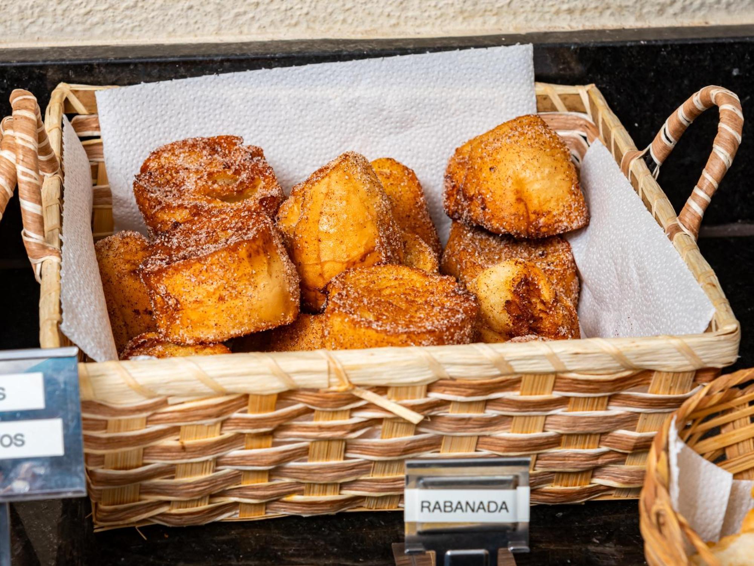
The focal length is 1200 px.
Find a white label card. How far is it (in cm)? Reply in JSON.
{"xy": [467, 505], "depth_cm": 50.8}
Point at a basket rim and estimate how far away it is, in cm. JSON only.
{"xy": [515, 357], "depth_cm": 53.3}
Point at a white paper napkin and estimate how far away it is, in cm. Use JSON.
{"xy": [322, 114], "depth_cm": 75.1}
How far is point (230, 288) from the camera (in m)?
0.591
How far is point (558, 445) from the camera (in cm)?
57.0
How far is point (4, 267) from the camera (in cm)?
78.8
